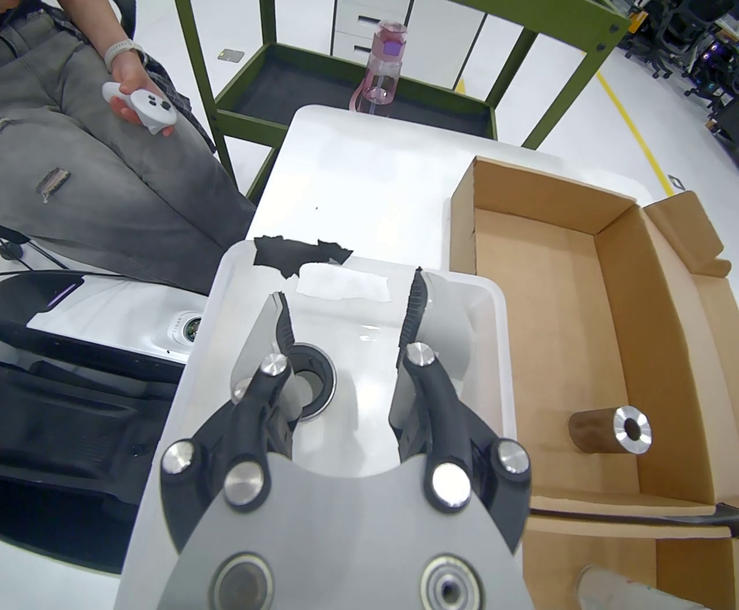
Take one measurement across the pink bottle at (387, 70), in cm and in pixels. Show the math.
True size: about 7.3 cm
Opposite edges: (368, 63), (399, 74)
Apparent size = sqrt((399 - 368)^2 + (74 - 63)^2) = 33 px
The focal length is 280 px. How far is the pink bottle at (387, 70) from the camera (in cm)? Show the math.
Depth = focal length * true size / apparent size = 280 * 7.3 / 33 = 61.9 cm
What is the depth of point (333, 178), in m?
0.365
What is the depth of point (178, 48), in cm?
146.3
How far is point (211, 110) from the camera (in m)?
0.582
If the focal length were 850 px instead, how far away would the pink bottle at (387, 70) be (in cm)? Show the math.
Depth = focal length * true size / apparent size = 850 * 7.3 / 33 = 188.0 cm
